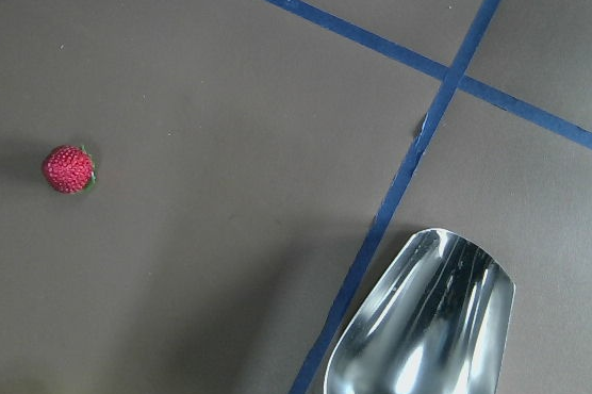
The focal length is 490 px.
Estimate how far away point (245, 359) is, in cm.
33.2
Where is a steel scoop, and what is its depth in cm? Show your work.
Position in the image: (425, 340)
Opposite edges: (350, 320), (503, 348)
Apparent size = sqrt((503 - 350)^2 + (348 - 320)^2) = 156 px
Actual size: about 9.6 cm
Depth = focal length * actual size / apparent size = 490 * 9.6 / 156 = 30.2 cm
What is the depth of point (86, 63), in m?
0.349
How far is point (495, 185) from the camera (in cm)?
31.9
